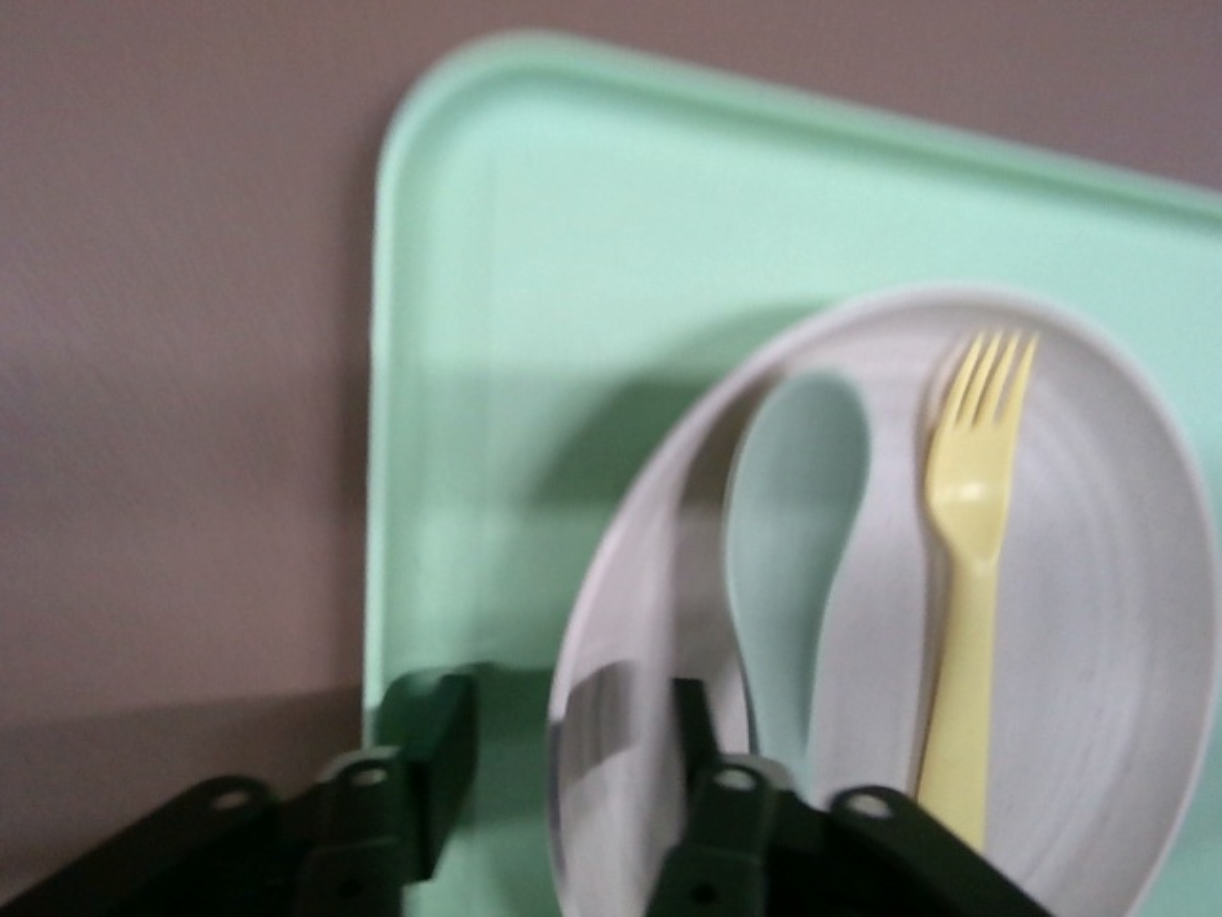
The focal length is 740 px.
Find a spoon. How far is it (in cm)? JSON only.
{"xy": [799, 469], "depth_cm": 16.5}
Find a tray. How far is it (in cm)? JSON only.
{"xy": [608, 220], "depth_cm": 15.6}
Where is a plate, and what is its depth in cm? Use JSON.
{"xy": [1110, 568], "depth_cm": 21.2}
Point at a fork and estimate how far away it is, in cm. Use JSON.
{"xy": [969, 467], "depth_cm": 19.1}
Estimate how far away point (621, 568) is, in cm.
15.1
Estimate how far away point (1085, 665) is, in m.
0.213
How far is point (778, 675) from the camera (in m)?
0.170
